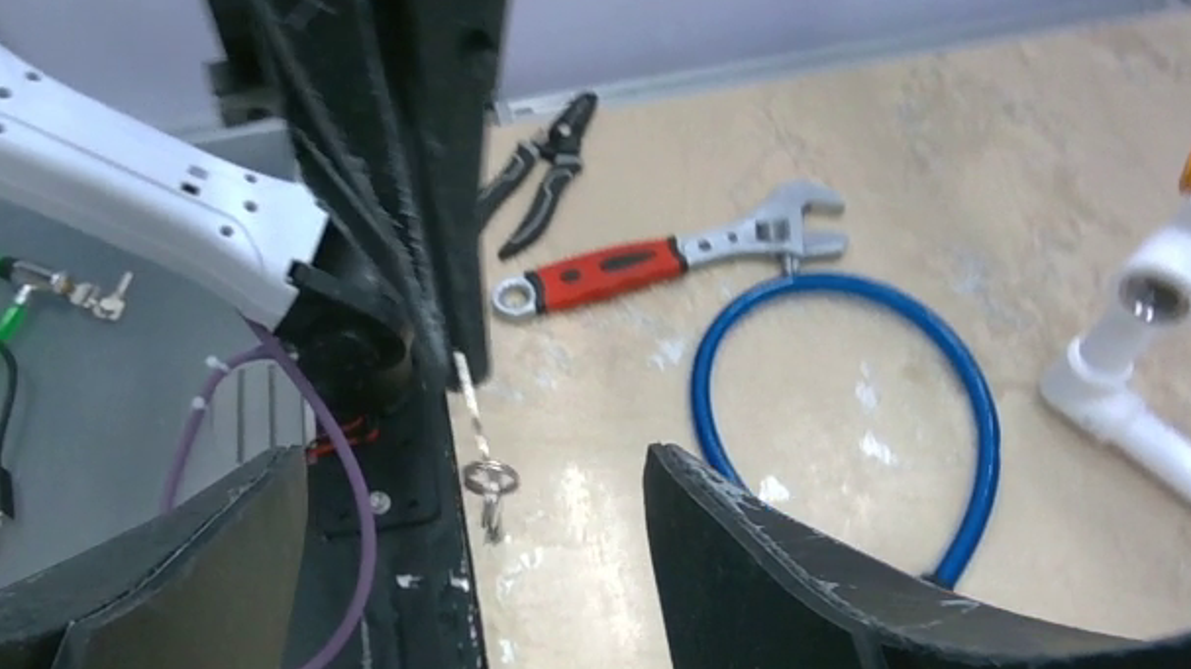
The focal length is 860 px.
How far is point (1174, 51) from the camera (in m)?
0.666
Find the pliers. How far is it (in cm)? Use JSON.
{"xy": [556, 146], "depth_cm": 65.3}
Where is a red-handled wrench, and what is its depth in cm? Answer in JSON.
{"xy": [615, 269], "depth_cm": 57.7}
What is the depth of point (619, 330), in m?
0.567
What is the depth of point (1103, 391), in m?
0.469
